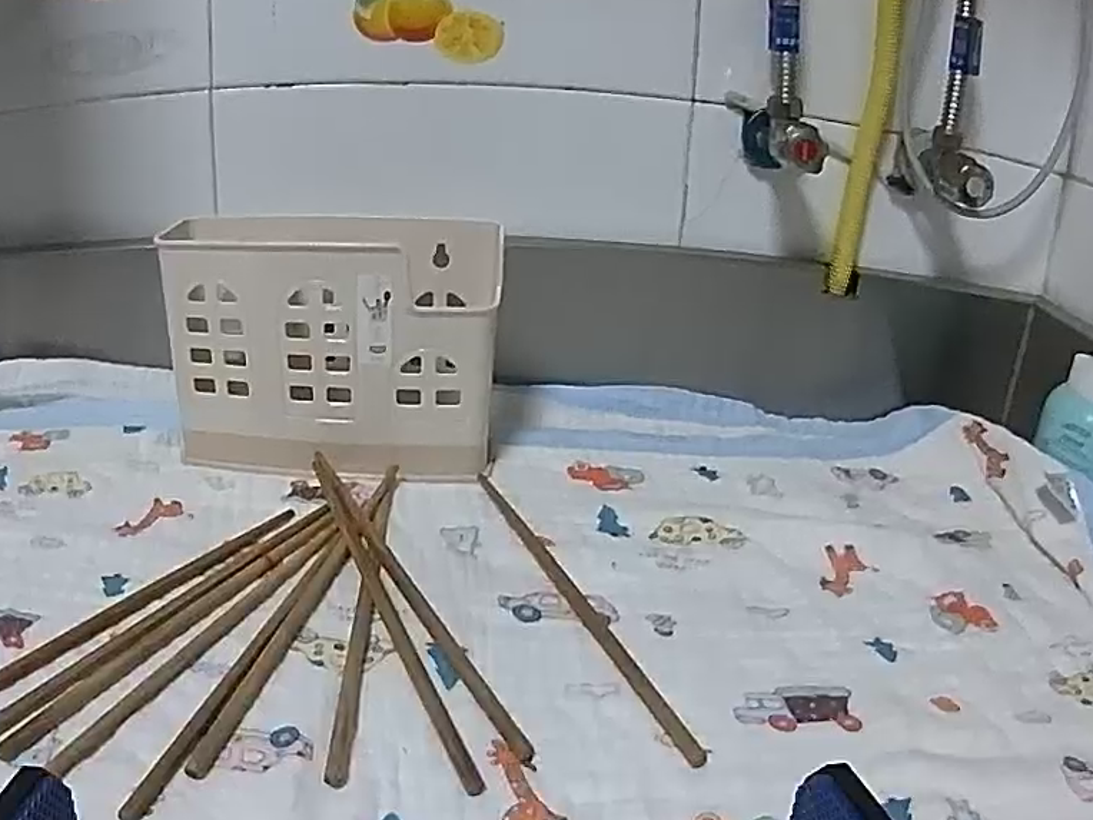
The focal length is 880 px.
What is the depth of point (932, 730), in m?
0.338
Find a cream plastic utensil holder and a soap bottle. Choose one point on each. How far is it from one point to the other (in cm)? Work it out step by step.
Cream plastic utensil holder: pixel (344, 338), depth ≈ 47.9 cm
Soap bottle: pixel (1083, 422), depth ≈ 45.2 cm
Offset in the image plane ≈ 47.3 cm
Depth offset = 47.9 - 45.2 = 2.7 cm
Distance = sqrt(offset in the image plane^2 + depth offset^2) = sqrt(47.3^2 + 2.7^2) = 47.4 cm
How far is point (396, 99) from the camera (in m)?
0.548
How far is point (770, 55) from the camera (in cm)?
51.3
